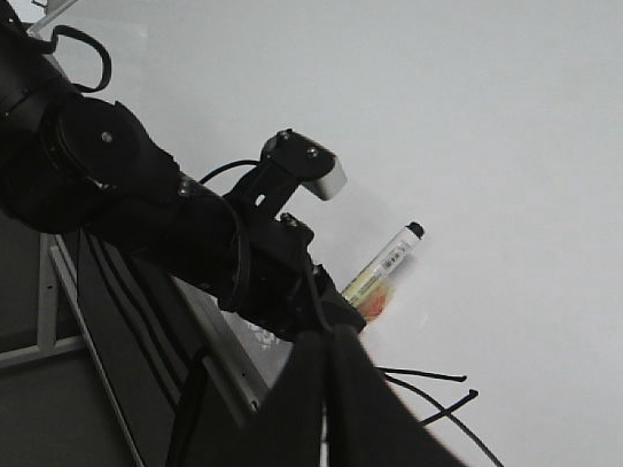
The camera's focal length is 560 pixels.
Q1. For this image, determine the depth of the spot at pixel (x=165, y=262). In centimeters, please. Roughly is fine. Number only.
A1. 32

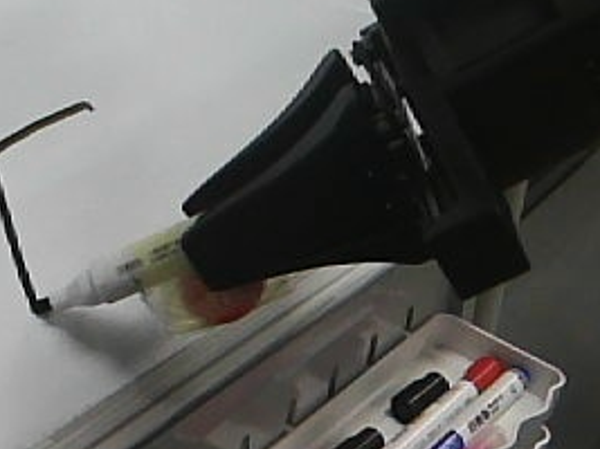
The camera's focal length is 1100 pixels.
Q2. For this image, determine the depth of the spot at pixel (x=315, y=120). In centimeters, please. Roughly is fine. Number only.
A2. 34

